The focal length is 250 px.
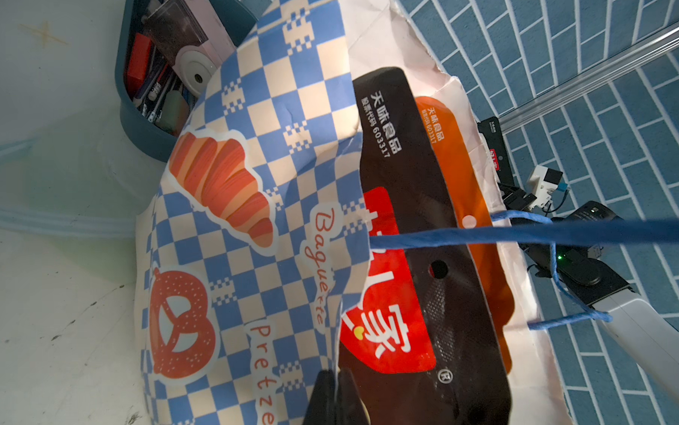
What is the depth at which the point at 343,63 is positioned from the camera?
0.115 m

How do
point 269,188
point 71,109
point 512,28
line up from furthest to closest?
point 512,28
point 71,109
point 269,188

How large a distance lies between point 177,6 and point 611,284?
61.4 centimetres

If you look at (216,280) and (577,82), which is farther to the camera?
(577,82)

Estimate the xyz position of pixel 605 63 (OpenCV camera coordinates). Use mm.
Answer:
(574, -299, 578)

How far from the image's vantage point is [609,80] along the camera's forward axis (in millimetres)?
591

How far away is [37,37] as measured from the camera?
244mm

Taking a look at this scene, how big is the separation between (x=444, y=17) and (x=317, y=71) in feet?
1.484

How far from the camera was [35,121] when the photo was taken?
0.222m

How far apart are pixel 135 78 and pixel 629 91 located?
0.890 meters

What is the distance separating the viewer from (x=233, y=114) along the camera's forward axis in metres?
0.132

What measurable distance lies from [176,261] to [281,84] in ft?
0.385

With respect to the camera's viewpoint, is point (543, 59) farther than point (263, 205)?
Yes

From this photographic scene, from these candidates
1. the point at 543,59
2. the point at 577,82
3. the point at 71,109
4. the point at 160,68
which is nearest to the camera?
the point at 71,109

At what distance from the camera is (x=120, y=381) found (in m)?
0.202

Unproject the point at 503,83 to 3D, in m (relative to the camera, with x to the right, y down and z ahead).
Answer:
(0.373, -0.272, 0.602)

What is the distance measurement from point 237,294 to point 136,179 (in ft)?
0.681

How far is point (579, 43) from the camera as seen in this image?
533 millimetres

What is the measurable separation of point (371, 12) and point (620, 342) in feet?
1.583

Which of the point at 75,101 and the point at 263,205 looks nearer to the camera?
the point at 263,205

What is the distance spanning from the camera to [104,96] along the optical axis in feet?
0.875

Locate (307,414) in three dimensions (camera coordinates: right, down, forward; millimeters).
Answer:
(-9, 54, 69)

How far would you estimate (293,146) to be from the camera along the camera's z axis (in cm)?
13.1
